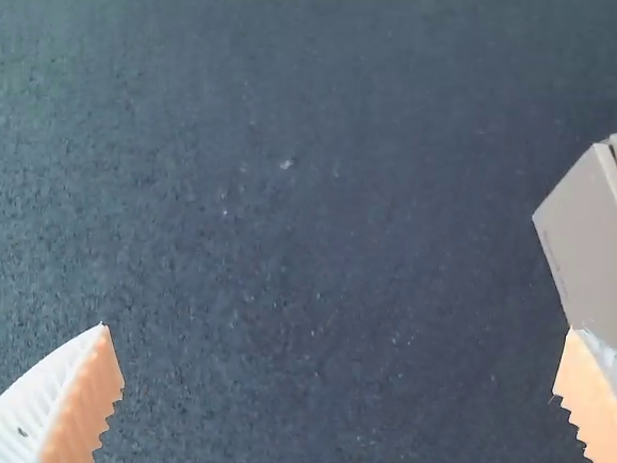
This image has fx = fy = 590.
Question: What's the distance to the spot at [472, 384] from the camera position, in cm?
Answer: 24.3cm

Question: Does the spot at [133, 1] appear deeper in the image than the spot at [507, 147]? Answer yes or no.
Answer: yes

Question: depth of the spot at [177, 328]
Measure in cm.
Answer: 26.1cm

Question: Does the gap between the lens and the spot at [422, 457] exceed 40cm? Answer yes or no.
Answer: no

